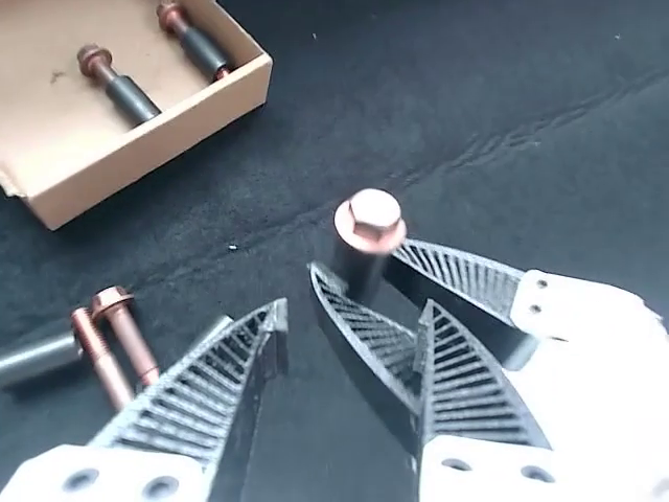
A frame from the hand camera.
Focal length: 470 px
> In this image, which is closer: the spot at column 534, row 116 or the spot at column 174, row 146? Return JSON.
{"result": "spot at column 174, row 146"}
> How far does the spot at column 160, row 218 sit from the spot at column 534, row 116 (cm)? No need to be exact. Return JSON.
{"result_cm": 30}
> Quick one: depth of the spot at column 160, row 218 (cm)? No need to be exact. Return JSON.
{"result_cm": 27}
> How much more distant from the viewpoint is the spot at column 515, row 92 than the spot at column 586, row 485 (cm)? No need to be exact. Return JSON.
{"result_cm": 32}
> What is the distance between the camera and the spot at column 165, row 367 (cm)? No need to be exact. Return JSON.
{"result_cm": 24}
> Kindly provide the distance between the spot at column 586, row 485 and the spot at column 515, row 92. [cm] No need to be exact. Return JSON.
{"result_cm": 38}
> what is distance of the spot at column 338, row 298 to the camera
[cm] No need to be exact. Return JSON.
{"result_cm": 16}
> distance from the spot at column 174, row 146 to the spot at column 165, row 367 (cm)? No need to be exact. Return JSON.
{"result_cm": 13}
